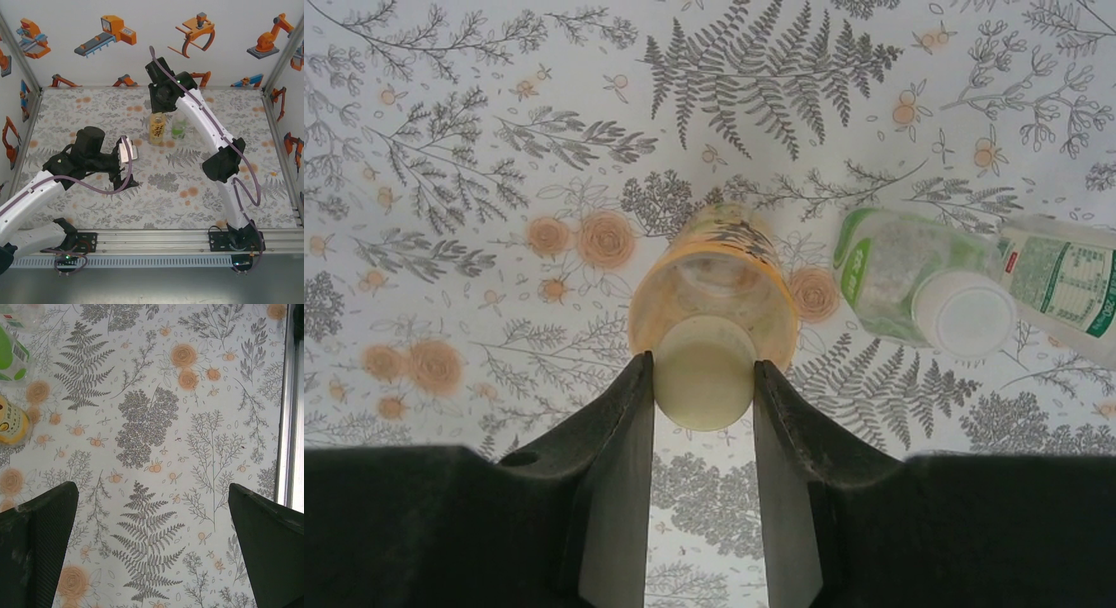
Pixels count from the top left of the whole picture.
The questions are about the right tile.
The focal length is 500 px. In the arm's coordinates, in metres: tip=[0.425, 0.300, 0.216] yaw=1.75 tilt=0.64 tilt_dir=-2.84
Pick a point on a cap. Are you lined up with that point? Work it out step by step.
Cap: at (704, 376)
Spot straight below the gripper: (706, 366)
Gap right in the image ≈ 0.001 m
Gap up in the image ≈ 0.002 m
Image right, in the arm's axes = (cos(yaw), sin(yaw)) = (cos(1.75), sin(1.75)) = (-0.178, 0.984)
Image up, in the arm's axes = (-sin(yaw), cos(yaw)) = (-0.984, -0.178)
Move = gap right · image right + gap up · image up = 0.001 · (-0.178, 0.984) + 0.002 · (-0.984, -0.178) = (-0.002, 0.001) m
New position = tip + move = (0.425, 0.300) + (-0.002, 0.001) = (0.423, 0.301) m
Length of the move = √((-0.002)² + 0.001²) = 0.002 m
Lined up (within 0.02 m)? 0.002 < 0.02, so yes
